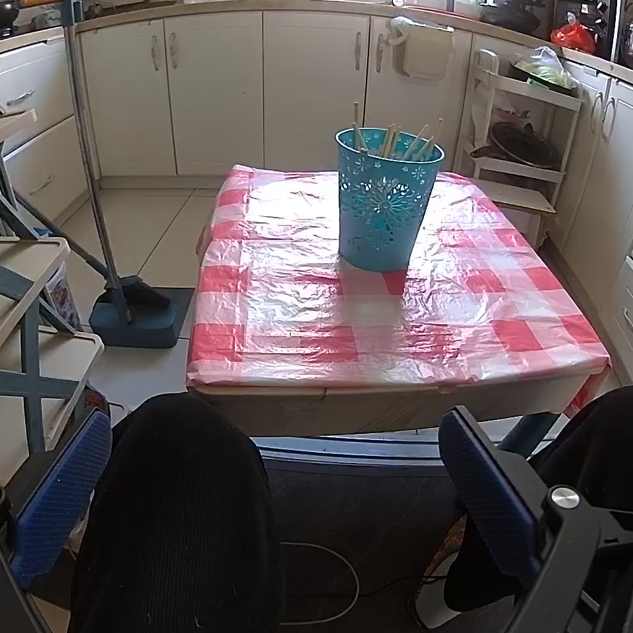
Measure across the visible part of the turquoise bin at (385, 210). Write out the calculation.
True size ≈ 11.4 cm
Edges: (338, 195), (425, 212)
Size in pixels = sqrt((425 - 338)^2 + (212 - 195)^2) = 89 px
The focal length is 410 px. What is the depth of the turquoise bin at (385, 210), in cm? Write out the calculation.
Distance from the camera = focal length * true size / size in pixels = 410 * 11.4 / 89 = 52.5 cm
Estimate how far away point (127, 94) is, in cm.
148.3
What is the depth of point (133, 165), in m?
1.703
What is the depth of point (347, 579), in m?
0.585
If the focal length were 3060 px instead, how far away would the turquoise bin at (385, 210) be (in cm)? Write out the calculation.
Distance from the camera = focal length * true size / size in pixels = 3060 * 11.4 / 89 = 392.0 cm
